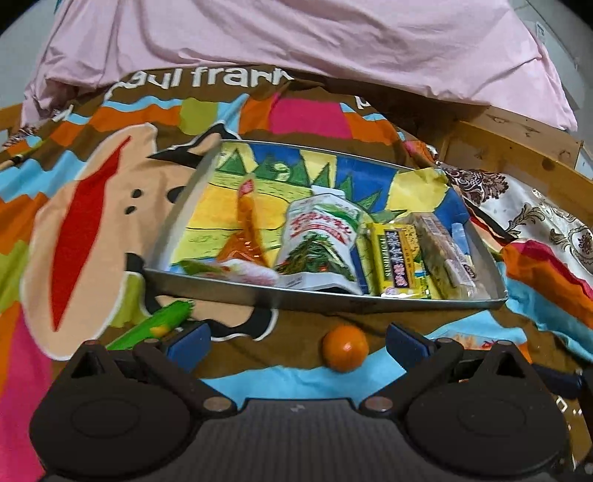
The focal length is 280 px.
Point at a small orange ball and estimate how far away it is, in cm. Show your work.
Location: (344, 347)
Endpoints: (322, 356), (367, 341)
Size in pixels = sqrt((367 - 322)^2 + (356 - 341)^2) = 47 px
Actual size ≈ 3.3 cm
Depth = focal length * actual size / size in pixels = 280 * 3.3 / 47 = 19.7 cm
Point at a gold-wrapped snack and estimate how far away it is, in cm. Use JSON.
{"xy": [400, 271], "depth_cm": 25.1}
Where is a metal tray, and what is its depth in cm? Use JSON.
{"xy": [171, 283], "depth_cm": 21.0}
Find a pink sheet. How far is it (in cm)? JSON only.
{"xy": [462, 50], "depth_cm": 42.8}
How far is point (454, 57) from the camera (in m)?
0.442
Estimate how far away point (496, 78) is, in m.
0.434
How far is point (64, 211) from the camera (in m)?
0.221
